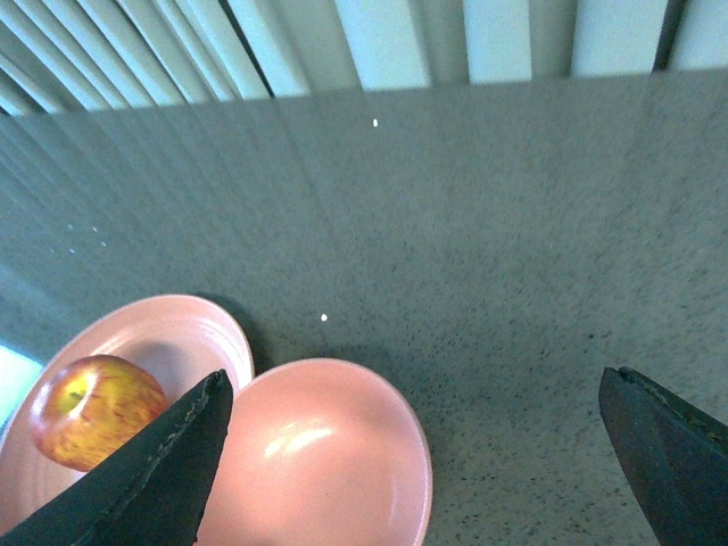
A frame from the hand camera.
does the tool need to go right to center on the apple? No
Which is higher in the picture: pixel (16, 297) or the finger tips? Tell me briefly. In the picture, pixel (16, 297) appears higher than the finger tips.
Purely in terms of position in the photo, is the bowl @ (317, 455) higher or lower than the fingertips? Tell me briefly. The bowl @ (317, 455) is lower in the photo.
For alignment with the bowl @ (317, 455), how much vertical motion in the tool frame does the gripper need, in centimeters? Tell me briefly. Estimate: 17 centimeters down.
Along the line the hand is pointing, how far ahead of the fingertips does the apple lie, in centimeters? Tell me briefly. Something like 12 centimeters.
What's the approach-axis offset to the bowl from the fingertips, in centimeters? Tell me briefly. Looks like 11 centimeters.
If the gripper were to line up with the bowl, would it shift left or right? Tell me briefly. My answer: left.
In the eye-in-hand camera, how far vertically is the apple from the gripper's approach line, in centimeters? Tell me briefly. 13 centimeters down in the tool frame.
